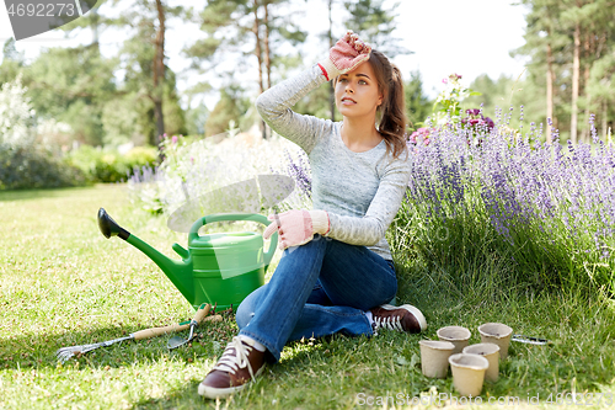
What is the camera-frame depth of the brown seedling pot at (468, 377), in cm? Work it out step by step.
Opposite edges: (468, 353), (468, 396)
Real size across the line of sight ~ 13.7 cm
Size in the image = 396 - 353 = 43 px
Focal length ~ 450 px
Depth = focal length * real size / size in the image = 450 * 13.7 / 43 = 143.4 cm
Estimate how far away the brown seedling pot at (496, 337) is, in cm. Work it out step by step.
Opposite edges: (500, 322), (501, 358)
Real size across the line of sight ~ 13.4 cm
Size in the image = sqrt((501 - 500)**2 + (358 - 322)**2) = 36 px
Depth = focal length * real size / size in the image = 450 * 13.4 / 36 = 167.5 cm
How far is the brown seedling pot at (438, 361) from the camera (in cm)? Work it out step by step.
Opposite edges: (436, 340), (436, 378)
Real size across the line of sight ~ 13.2 cm
Size in the image = 378 - 340 = 38 px
Depth = focal length * real size / size in the image = 450 * 13.2 / 38 = 156.3 cm
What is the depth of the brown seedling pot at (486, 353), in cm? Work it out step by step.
Opposite edges: (488, 342), (488, 381)
Real size across the line of sight ~ 13.3 cm
Size in the image = 381 - 342 = 39 px
Depth = focal length * real size / size in the image = 450 * 13.3 / 39 = 153.5 cm
